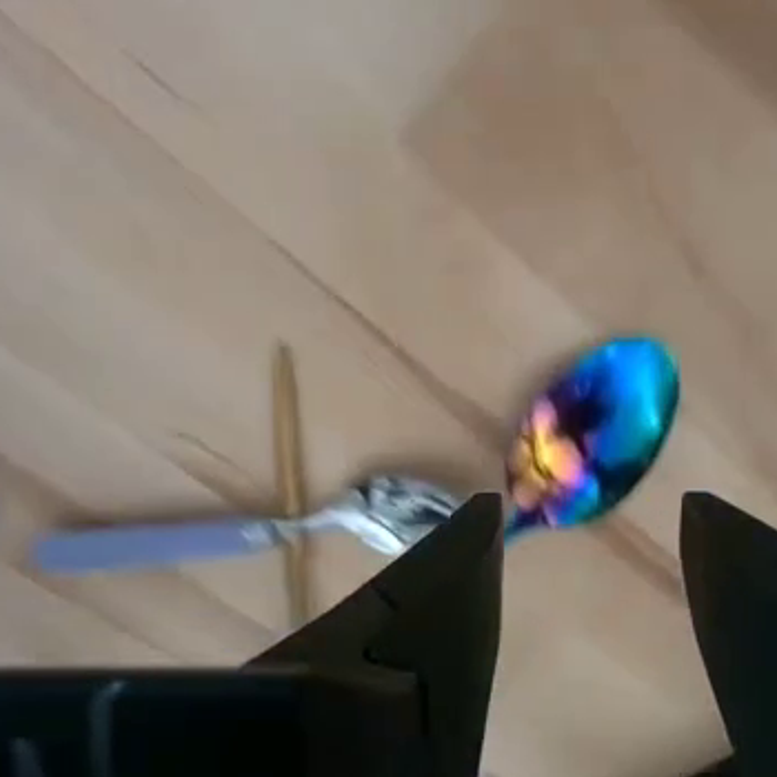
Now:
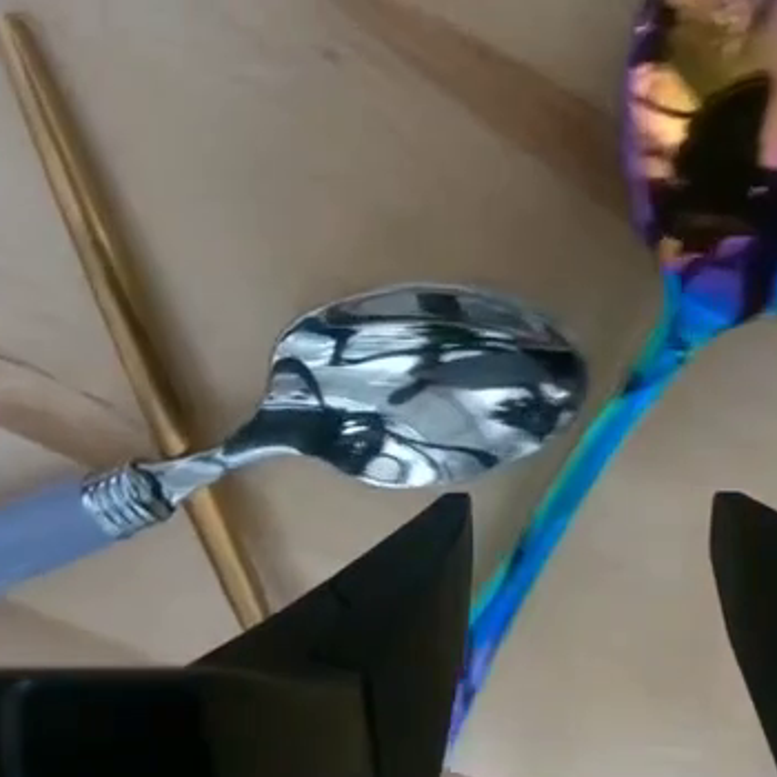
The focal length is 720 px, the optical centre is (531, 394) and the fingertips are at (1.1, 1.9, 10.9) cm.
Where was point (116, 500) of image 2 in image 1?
[256, 535]
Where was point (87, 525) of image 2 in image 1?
[238, 542]
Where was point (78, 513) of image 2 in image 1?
[235, 538]
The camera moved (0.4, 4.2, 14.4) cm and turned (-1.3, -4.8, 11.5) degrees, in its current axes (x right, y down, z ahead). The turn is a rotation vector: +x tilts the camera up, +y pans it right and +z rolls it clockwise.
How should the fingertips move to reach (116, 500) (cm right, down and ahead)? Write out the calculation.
In image 1: (256, 535)
Lens distortion: small
Corrected for the turn = (256, 535) rotated by (1.3, 4.8, -11.5) degrees = (354, 559)
Shift in x = 354 − 116 = 238 px
Pixels from centre = 354 − 531 = -177 px
Depth = (focal length × move right − pixels from centre × move ahead) / shift = (720 × 0.4 − (-177) × 14.4) / 238 = (288 − (-2548.8)) / 238 = 2836.8 / 238 = 11.9 cm
Right of the camera = (x − centre x) × depth / focal length = (116 − 531) × 11.9 / 720 = -6.9 cm
Down from the camera = (y − centre y) × depth / focal length = (500 − 394) × 11.9 / 720 = 1.8 cm
From the fingertips = (right, down, depth) − fingertips = (-6.9, 1.8, 11.9) − (1.1, 1.9, 10.9) = (-8.0, -0.1, 1.0) cm
Would closing now pinch that exact spot? no
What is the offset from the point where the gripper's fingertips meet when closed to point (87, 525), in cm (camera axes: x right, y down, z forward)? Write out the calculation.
In image 1: (238, 542)
Lens distortion: small
Corrected for the turn = (238, 542) rotated by (1.3, 4.8, -11.5) degrees = (339, 569)
Shift in x = 339 − 87 = 252 px
Pixels from centre = 339 − 531 = -192 px
Depth = (focal length × move right − pixels from centre × move ahead) / shift = (720 × 0.4 − (-192) × 14.4) / 252 = (288 − (-2764.8)) / 252 = 3052.8 / 252 = 12.1 cm
Right of the camera = (x − centre x) × depth / focal length = (87 − 531) × 12.1 / 720 = -7.5 cm
Down from the camera = (y − centre y) × depth / focal length = (525 − 394) × 12.1 / 720 = 2.2 cm
From the fingertips = (right, down, depth) − fingertips = (-7.5, 2.2, 12.1) − (1.1, 1.9, 10.9) = (-8.6, 0.3, 1.2) cm
Would closing now pinch that exact spot? no
